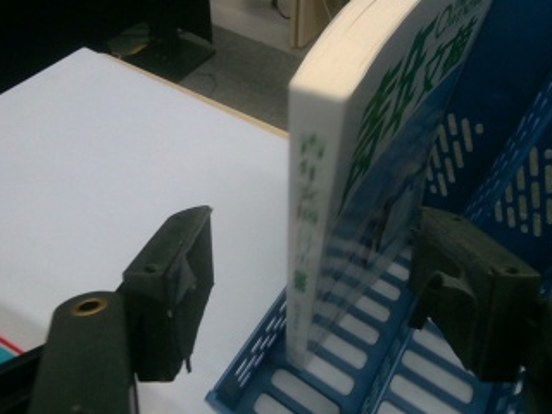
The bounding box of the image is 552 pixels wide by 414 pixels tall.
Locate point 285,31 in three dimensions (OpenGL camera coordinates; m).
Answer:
(0.045, 0.824, -1.758)

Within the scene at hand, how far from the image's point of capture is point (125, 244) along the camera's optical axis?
0.38 metres

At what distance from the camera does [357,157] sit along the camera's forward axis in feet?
0.48

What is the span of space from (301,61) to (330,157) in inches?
64.52

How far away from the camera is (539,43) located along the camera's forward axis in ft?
0.73

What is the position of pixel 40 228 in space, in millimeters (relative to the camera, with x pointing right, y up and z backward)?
(-245, -22, -390)

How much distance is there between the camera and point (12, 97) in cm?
51.4

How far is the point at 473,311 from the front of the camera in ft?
0.24

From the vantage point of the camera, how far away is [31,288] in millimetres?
351

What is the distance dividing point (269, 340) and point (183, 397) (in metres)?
0.09

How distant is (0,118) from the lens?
489 mm

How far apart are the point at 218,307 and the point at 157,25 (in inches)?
59.10

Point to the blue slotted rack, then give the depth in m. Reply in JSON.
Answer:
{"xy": [535, 130], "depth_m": 0.167}

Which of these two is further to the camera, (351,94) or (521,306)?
(351,94)

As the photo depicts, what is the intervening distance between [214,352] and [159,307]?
266 mm

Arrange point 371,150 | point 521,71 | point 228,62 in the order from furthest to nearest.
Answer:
point 228,62, point 521,71, point 371,150

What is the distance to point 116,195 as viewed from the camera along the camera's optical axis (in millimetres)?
414

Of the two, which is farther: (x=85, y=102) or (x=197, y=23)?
(x=197, y=23)
